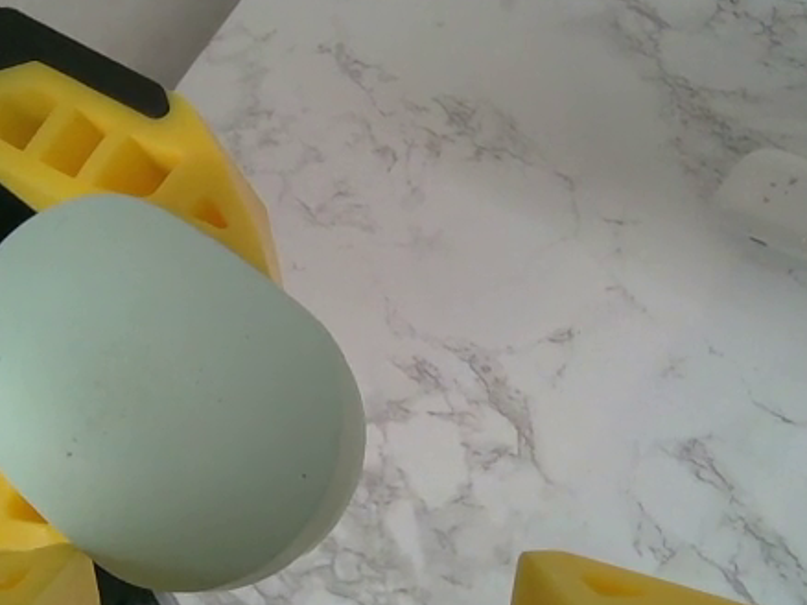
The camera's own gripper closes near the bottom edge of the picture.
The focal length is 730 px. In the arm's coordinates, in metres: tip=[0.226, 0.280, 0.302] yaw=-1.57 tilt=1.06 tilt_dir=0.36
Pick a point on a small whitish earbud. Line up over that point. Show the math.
Small whitish earbud: pixel (798, 198)
Spot straight below the gripper: (305, 579)
Gap right in the image ≈ 0.100 m
Gap up in the image ≈ 0.191 m
Image right, in the arm's axes = (cos(yaw), sin(yaw)) = (cos(-1.57), sin(-1.57)) = (0.001, -1.000)
Image up, in the arm's axes = (-sin(yaw), cos(yaw)) = (1.000, 0.001)
Move = gap right · image right + gap up · image up = 0.100 · (0.001, -1.000) + 0.191 · (1.000, 0.001) = (0.191, -0.100) m
New position = tip + move = (0.226, 0.280) + (0.191, -0.100) = (0.417, 0.180) m
Distance to move = √(0.191² + (-0.100)²) = 0.216 m
Lined up already (within 0.02 m)? 0.216 ≥ 0.02, so no
